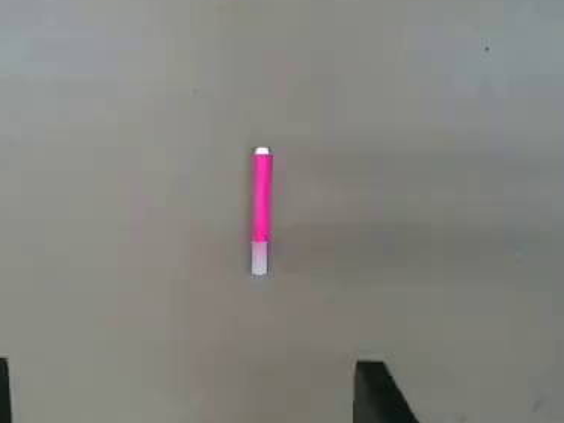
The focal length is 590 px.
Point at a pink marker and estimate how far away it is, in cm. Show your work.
Position in the image: (263, 156)
Edges: (261, 147), (261, 274)
Span in pixels = 274 - 147 = 127 px
True span ~ 13.3 cm
Depth = focal length * true span / span in pixels = 590 * 13.3 / 127 = 61.8 cm
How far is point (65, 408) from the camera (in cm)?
63.9
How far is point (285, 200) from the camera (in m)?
0.610
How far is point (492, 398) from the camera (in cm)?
64.6
